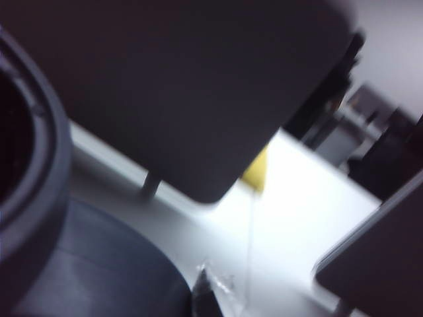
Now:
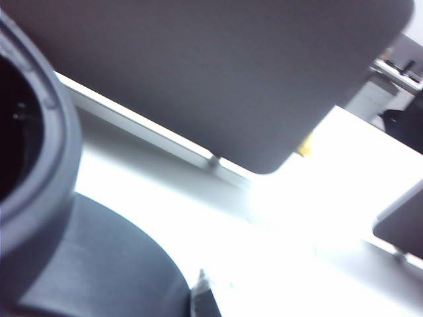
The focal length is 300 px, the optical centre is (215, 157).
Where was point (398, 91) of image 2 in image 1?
[364, 139]
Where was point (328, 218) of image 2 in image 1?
[274, 259]
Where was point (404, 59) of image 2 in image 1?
[370, 109]
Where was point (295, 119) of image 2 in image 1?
[235, 147]
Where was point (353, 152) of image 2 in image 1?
[310, 192]
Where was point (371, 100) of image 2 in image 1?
[338, 145]
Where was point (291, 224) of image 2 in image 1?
[230, 264]
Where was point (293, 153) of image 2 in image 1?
[235, 184]
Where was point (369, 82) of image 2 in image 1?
[336, 129]
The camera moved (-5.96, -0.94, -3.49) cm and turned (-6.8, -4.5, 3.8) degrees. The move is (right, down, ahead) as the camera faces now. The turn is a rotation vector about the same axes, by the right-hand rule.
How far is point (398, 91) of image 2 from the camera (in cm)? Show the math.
Same point in image 1: (364, 139)
Lens distortion: small
With the camera's turn undone = (364, 139) rotated by (6.8, 4.5, -3.8) degrees = (395, 90)
Shift in x = 395 − 398 = -3 px, too small to triangulate
Depth ≈ 340.5 cm
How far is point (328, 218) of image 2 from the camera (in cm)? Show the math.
Same point in image 1: (274, 259)
Lens distortion: small
With the camera's turn undone = (274, 259) rotated by (6.8, 4.5, -3.8) degrees = (302, 217)
Shift in x = 302 − 328 = -26 px
Pixels from centre = 302 − 215 = 87 px
Depth = (focal length × move right − pixels from centre × move ahead) / shift = (300 × (-5.96) − 87 × (-3.49)) / (-26) = (-1788 − (-303.63)) / (-26) = -1484.37 / (-26) = 57.1 cm
